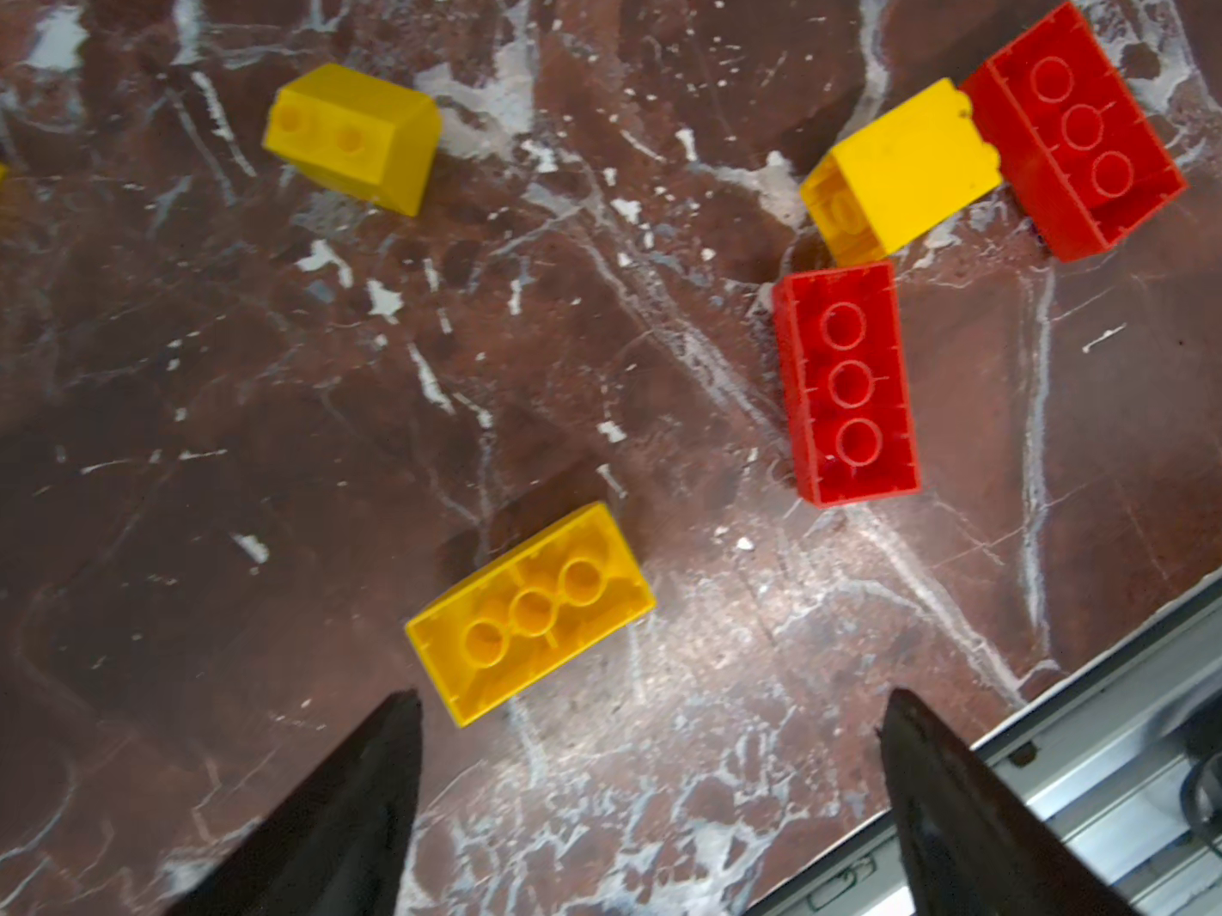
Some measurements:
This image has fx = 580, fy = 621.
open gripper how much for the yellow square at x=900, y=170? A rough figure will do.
3 centimetres
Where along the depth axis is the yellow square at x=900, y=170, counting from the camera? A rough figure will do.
16 centimetres
